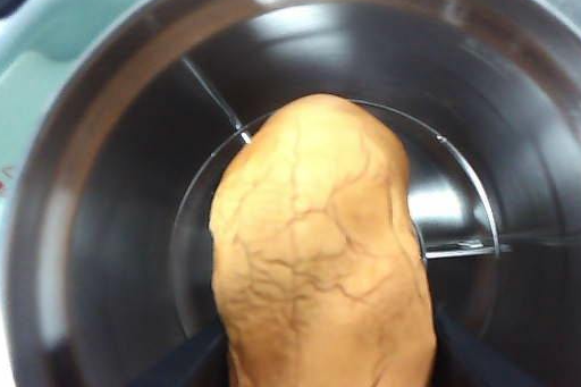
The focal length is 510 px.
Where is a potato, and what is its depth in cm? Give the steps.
Pixel: (320, 310)
Edges: (217, 304), (426, 281)
Size in pixels = sqrt((426 - 217)**2 + (304 - 281)**2) = 210 px
Physical size ~ 4.4 cm
Depth = focal length * physical size / size in pixels = 510 * 4.4 / 210 = 10.7 cm
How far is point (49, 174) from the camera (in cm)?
11.4
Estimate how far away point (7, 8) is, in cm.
12.6
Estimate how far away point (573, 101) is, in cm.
12.2
